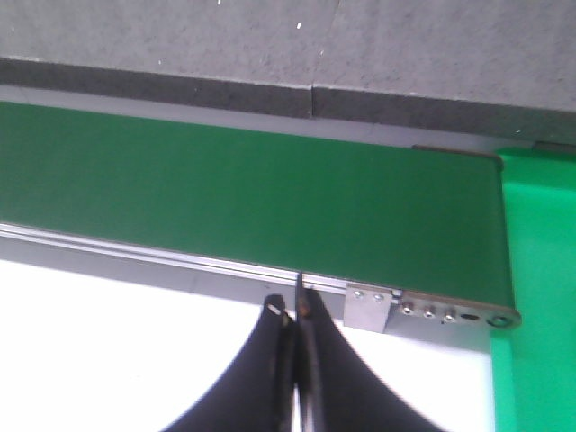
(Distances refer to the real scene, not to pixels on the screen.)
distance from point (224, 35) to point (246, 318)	31.8 centimetres
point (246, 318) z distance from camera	38.7 centimetres
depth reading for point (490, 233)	34.8 centimetres
